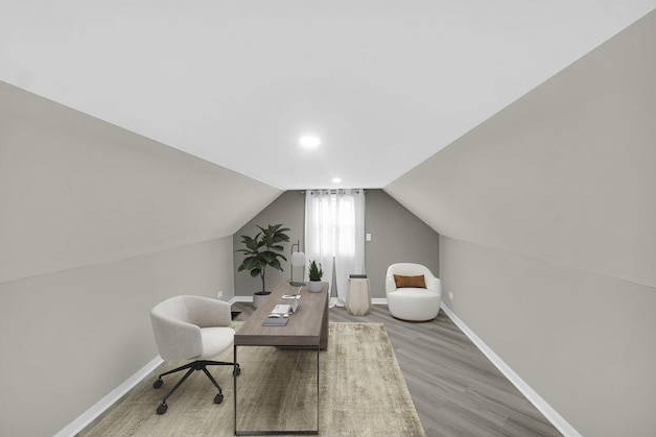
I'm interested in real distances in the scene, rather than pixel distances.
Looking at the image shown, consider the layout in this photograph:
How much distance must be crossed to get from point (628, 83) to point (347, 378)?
3140 millimetres

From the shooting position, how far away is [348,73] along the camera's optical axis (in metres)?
1.16

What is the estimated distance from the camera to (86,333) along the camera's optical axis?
8.42 ft

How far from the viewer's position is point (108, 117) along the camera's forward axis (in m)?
1.32

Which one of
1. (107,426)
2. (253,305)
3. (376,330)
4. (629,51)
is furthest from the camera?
(253,305)

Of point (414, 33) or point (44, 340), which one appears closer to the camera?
point (414, 33)

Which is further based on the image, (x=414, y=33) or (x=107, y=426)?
(x=107, y=426)

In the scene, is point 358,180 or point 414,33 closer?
point 414,33

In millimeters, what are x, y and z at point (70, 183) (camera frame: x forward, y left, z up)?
(1700, 1377, 190)

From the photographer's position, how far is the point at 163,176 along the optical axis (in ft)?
7.62

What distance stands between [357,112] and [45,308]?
252 cm

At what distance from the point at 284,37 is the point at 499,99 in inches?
34.1

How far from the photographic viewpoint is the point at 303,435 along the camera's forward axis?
2.39 m

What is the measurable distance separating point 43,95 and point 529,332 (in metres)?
3.63

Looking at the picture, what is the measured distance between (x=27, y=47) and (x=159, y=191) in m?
1.76

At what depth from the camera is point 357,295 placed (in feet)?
17.3

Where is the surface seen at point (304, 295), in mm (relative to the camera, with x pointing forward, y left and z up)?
(3662, 270, -888)

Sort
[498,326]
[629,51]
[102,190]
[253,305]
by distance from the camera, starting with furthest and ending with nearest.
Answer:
1. [253,305]
2. [498,326]
3. [102,190]
4. [629,51]

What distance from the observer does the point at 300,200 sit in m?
6.10

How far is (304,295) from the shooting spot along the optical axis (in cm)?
366

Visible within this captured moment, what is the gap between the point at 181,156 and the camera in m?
2.15

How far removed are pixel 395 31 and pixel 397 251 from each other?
5.33 m

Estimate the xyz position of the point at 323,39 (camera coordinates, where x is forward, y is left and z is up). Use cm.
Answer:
(92, 1, 52)
